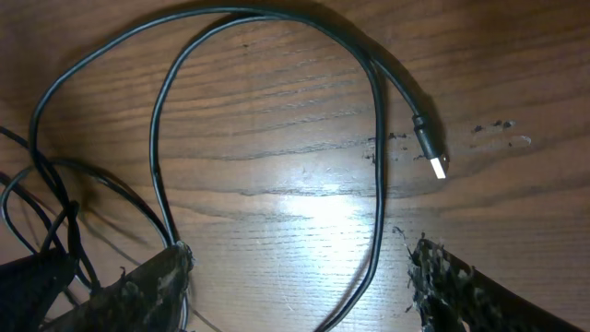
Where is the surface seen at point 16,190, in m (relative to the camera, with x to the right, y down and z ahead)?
(-0.251, 0.023, 0.270)

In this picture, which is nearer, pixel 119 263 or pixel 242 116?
pixel 242 116

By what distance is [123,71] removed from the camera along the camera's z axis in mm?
194

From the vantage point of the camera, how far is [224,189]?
20.8cm

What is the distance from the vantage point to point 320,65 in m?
0.160

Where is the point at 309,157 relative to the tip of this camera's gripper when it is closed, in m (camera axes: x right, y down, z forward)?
(0.011, -0.039, 0.087)

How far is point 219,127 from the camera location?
0.191 metres

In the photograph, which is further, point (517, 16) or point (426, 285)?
point (517, 16)

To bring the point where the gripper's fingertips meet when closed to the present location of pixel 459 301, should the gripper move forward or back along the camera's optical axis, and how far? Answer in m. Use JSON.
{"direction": "back", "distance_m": 0.024}

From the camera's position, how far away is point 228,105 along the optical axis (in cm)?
18.3

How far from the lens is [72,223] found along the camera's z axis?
0.822ft

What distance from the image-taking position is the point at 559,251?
163 mm

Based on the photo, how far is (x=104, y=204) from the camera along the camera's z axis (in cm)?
24.7

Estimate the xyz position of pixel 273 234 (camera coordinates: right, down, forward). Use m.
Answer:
(-0.013, 0.049, 0.212)

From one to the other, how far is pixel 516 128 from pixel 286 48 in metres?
0.124

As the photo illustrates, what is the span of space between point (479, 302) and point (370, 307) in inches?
6.59

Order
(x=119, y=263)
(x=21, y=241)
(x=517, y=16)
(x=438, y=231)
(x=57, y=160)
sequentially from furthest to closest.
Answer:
1. (x=21, y=241)
2. (x=119, y=263)
3. (x=57, y=160)
4. (x=438, y=231)
5. (x=517, y=16)

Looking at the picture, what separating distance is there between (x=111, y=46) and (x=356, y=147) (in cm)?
16.6

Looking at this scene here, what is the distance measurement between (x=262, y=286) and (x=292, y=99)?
5.86 inches

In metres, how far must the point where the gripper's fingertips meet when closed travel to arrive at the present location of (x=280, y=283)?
0.144

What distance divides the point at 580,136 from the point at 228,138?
18.5 cm

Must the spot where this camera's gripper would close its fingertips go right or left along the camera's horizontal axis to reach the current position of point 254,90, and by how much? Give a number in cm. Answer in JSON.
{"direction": "left", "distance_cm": 2.2}

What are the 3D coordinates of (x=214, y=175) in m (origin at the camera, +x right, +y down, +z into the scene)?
(-0.054, 0.008, 0.206)

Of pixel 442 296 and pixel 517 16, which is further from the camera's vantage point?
pixel 517 16

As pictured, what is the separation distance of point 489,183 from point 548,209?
0.032m

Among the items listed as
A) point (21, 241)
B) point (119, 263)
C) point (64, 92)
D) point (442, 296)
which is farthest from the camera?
point (21, 241)

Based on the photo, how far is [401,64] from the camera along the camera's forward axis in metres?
0.149
